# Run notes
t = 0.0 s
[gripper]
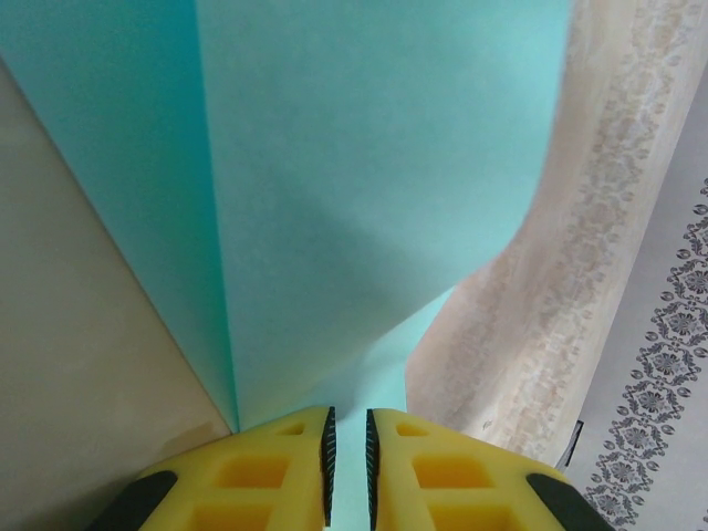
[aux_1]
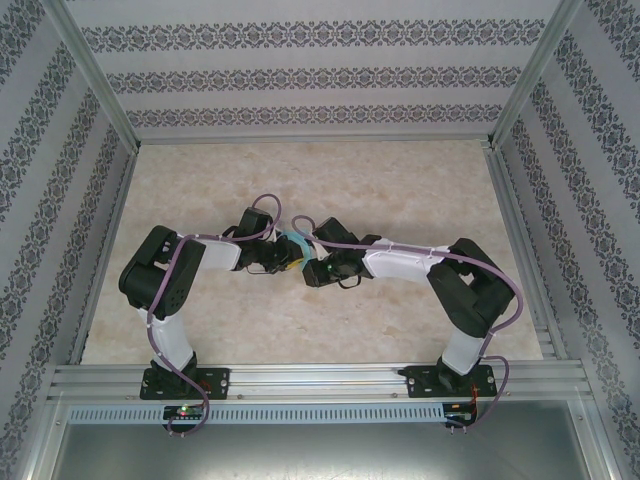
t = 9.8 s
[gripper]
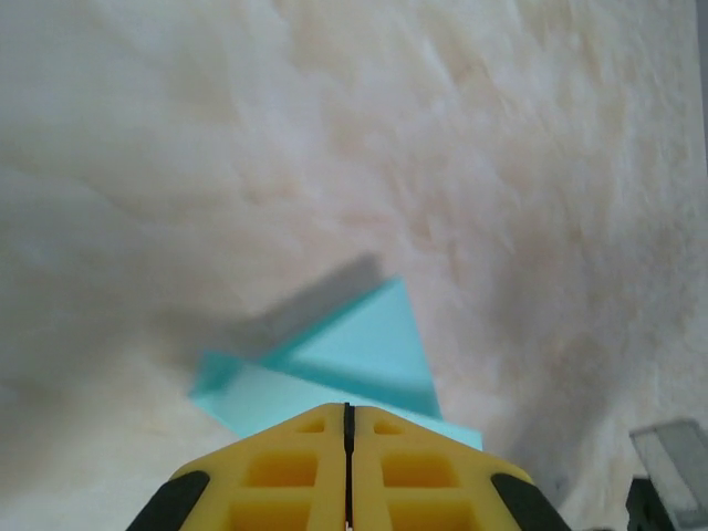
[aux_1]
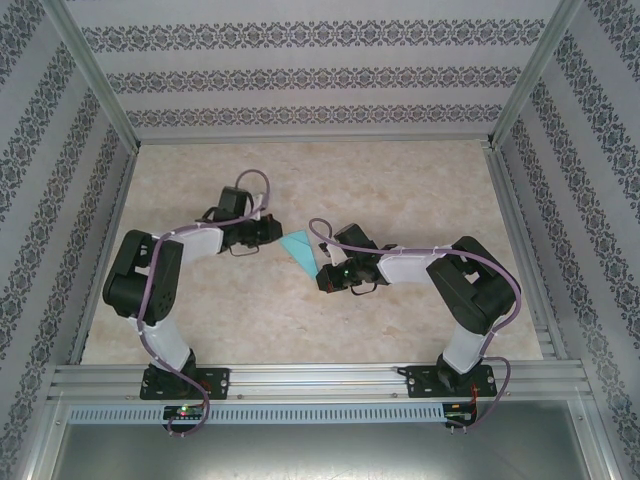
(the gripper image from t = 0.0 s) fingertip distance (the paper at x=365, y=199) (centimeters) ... 4.9
